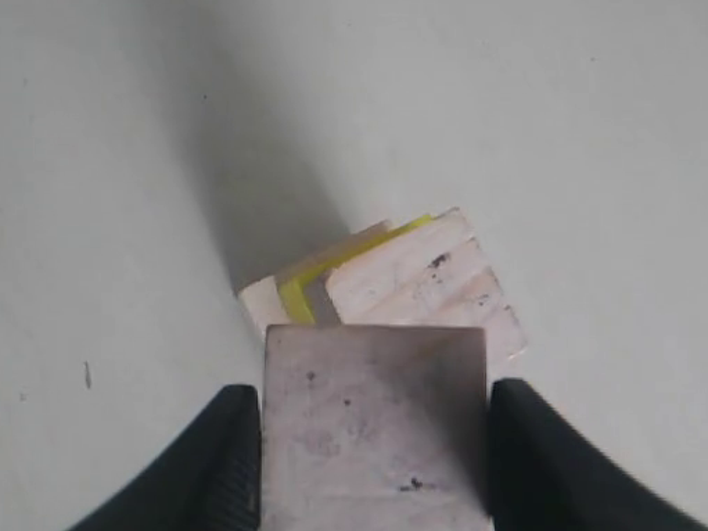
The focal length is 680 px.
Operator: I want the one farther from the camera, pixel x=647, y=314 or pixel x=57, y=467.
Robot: The farther one is pixel x=647, y=314.
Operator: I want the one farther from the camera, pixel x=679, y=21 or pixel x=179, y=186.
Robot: The farther one is pixel x=679, y=21.
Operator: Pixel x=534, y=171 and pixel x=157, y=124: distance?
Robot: Just about 23.0 cm.
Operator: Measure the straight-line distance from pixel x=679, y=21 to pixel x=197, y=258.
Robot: ~35.8 cm
